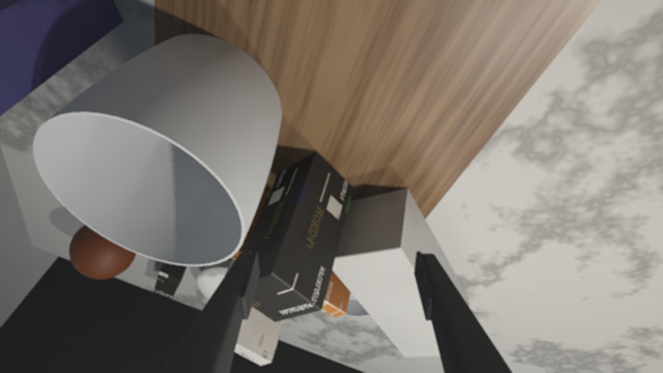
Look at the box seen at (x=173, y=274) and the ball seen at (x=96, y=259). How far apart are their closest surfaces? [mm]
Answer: 31
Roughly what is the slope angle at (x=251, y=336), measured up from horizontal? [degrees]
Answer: 90
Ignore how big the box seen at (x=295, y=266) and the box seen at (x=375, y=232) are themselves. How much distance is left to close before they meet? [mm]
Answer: 10
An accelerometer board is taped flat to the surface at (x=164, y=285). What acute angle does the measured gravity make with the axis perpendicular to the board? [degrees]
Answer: 0
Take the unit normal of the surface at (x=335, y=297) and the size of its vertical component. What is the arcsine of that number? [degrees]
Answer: 0
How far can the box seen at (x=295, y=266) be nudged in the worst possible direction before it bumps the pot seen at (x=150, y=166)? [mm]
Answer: 16
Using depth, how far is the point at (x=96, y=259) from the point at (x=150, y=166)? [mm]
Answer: 172
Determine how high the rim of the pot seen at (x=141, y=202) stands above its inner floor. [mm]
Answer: 101
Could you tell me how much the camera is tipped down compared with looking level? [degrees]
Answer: 43
